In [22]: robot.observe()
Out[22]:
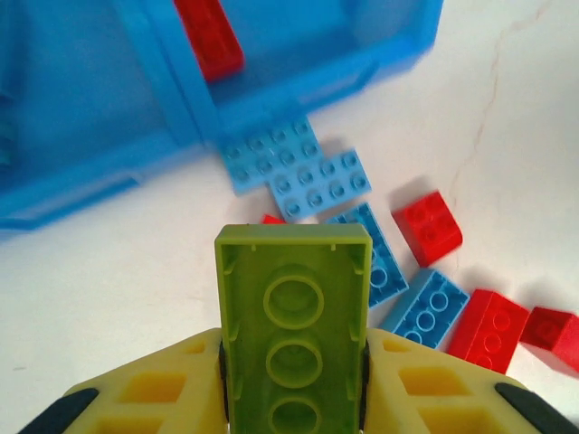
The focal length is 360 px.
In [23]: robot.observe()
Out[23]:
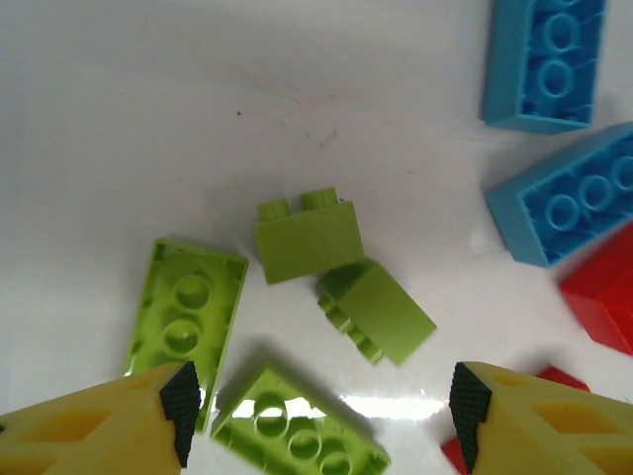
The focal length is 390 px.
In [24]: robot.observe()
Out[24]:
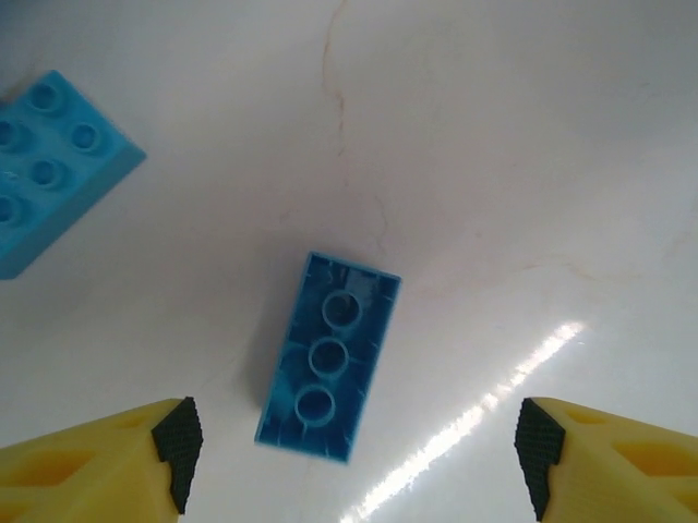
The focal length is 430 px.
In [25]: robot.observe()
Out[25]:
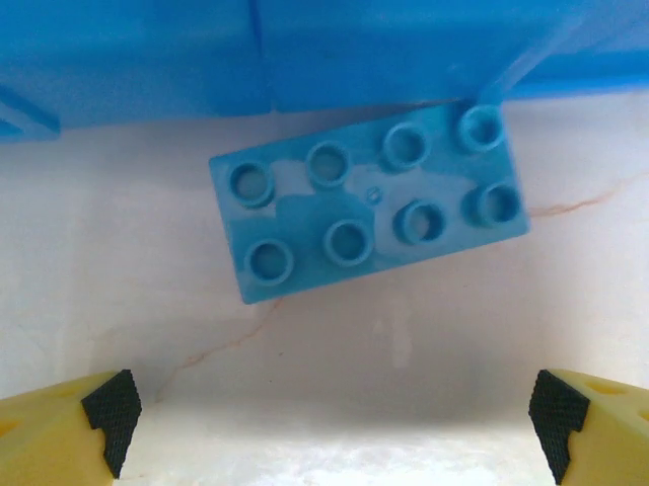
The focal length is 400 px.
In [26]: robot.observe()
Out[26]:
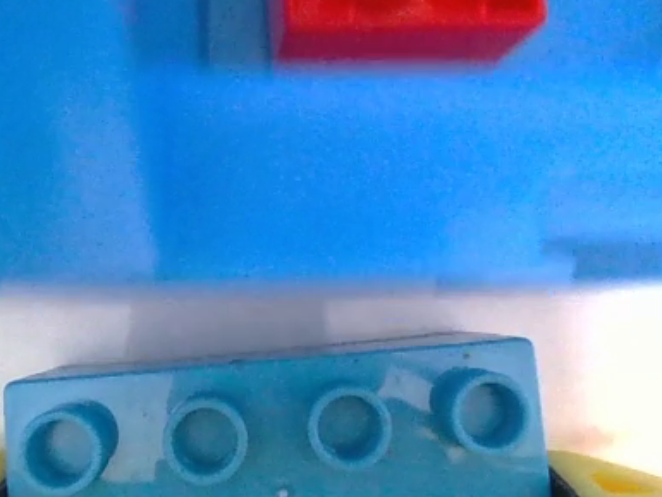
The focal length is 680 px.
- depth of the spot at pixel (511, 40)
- 8.6 centimeters
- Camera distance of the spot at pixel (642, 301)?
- 10.8 centimeters
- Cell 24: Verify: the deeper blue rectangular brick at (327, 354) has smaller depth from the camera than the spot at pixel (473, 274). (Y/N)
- Y
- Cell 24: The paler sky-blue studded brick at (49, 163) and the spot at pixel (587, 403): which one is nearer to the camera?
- the paler sky-blue studded brick at (49, 163)
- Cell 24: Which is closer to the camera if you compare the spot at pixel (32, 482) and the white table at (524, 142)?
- the spot at pixel (32, 482)
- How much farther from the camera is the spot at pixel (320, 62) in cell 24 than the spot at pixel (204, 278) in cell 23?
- 2.7 centimeters
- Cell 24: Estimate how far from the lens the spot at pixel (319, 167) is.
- 16.0 centimeters
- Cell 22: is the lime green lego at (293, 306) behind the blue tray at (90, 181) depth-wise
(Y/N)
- N
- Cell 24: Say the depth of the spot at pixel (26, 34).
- 14.7 centimeters
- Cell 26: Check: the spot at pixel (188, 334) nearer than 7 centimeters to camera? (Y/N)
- N
